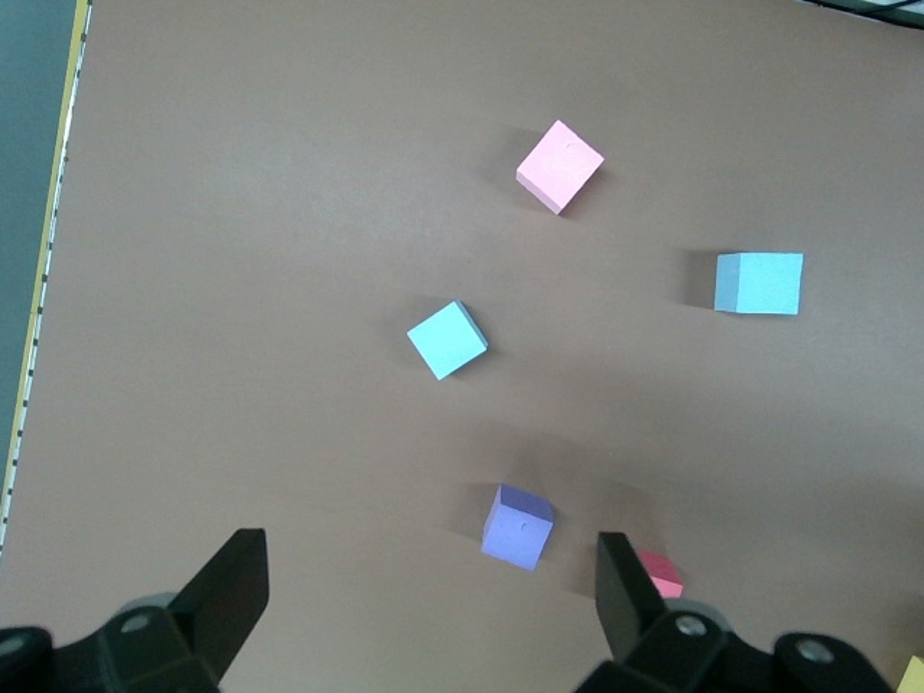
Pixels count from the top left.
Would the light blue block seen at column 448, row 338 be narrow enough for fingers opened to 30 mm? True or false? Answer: False.
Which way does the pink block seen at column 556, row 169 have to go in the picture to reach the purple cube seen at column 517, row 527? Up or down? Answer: Down.
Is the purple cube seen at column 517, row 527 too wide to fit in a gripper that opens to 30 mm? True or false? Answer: True.
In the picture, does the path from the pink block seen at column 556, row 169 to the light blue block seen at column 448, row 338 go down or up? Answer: Down.
